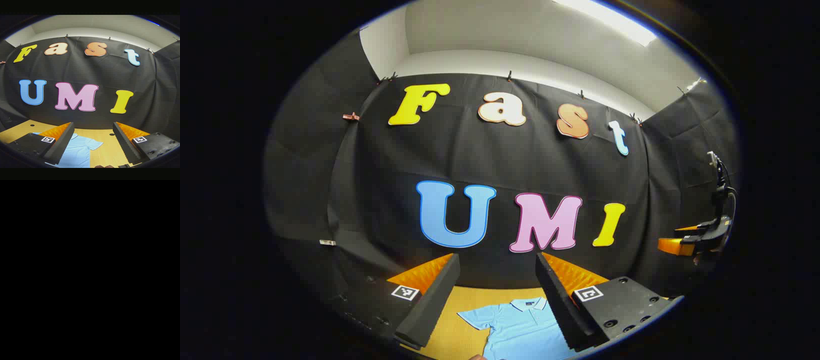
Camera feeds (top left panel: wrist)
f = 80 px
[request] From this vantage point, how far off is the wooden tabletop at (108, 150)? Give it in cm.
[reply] 46.2 cm.
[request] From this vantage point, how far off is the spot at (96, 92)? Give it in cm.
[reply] 69.4 cm.
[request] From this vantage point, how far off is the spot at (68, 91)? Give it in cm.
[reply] 65.7 cm.
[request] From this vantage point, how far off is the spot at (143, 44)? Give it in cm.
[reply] 94.2 cm.
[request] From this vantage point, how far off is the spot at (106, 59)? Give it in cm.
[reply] 69.0 cm.
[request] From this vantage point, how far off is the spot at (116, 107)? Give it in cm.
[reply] 72.4 cm.
